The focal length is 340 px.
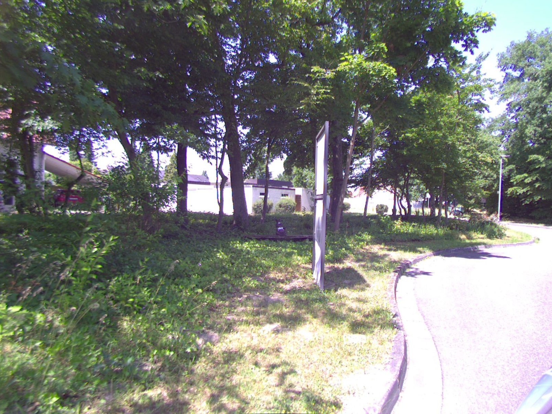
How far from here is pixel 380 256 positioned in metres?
8.91

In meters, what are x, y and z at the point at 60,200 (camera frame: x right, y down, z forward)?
(-2.87, -0.08, 4.61)

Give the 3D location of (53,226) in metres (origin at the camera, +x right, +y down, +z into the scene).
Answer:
(-2.66, 0.23, 4.14)

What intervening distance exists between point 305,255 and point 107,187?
428 centimetres

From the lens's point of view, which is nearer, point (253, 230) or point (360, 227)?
point (253, 230)

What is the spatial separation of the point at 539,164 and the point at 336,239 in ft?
96.3

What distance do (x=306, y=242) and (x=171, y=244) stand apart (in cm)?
365

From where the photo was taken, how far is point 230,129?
10300 mm

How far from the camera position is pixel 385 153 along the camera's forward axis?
25.7 meters

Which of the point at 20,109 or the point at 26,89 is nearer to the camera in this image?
the point at 26,89

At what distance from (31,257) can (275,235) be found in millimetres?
7077

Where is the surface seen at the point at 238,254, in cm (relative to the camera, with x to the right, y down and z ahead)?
(-79, 96, 723)

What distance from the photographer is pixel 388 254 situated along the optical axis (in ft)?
31.3

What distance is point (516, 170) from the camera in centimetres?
3266

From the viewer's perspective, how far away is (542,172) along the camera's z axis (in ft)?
98.5

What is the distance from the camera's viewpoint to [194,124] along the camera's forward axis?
347 inches

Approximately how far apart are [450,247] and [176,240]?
8967 mm

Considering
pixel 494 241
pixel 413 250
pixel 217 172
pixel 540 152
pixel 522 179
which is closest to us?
pixel 413 250

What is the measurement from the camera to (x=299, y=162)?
2312cm

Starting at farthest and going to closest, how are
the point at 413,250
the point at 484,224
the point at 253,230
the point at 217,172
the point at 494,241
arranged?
1. the point at 484,224
2. the point at 494,241
3. the point at 253,230
4. the point at 217,172
5. the point at 413,250

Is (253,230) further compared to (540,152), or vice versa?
(540,152)

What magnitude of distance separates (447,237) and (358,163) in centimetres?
1227

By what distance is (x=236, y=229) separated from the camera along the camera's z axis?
11574mm
